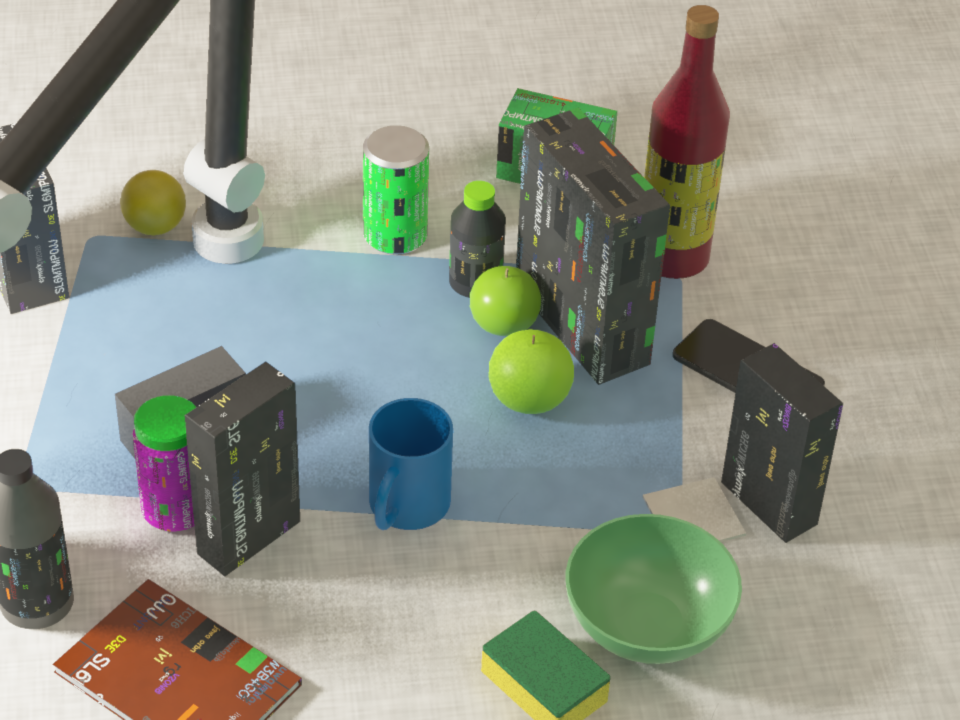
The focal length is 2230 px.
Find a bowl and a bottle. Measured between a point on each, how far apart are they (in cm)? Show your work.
Bowl: at (653, 587), depth ≈ 197.4 cm
Bottle: at (475, 237), depth ≈ 218.0 cm
Offset in the image plane ≈ 35.8 cm
Depth offset = 218.0 − 197.4 = 20.6 cm
Total distance = √(offset in the image plane² + depth offset²) = √(35.8² + 20.6²) = 41.3 cm
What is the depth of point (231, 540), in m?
1.95
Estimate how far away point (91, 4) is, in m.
2.57
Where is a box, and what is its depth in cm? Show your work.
Location: (591, 243)
Edges: (584, 368), (599, 130)
Apparent size = √((599 − 584)² + (368 − 130)²) = 238 px
Real size ≈ 23.4 cm
Distance = focal length × real size ÷ apparent size = 2230 × 23.4 ÷ 238 = 219.3 cm
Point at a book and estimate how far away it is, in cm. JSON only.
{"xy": [173, 664], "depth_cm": 188.9}
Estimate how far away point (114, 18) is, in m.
1.90
